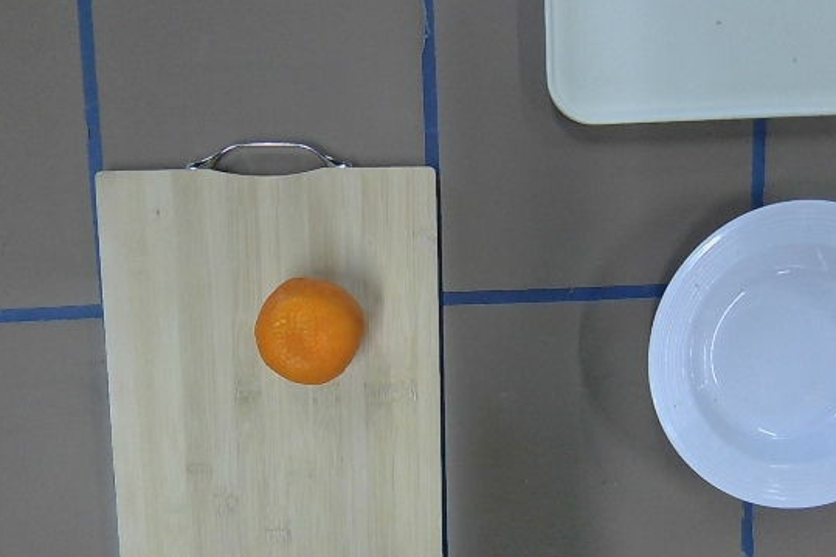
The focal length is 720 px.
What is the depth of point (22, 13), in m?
0.503
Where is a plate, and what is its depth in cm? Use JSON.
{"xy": [788, 340], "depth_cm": 54.2}
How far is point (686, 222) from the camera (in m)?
0.535
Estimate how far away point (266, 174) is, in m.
0.520
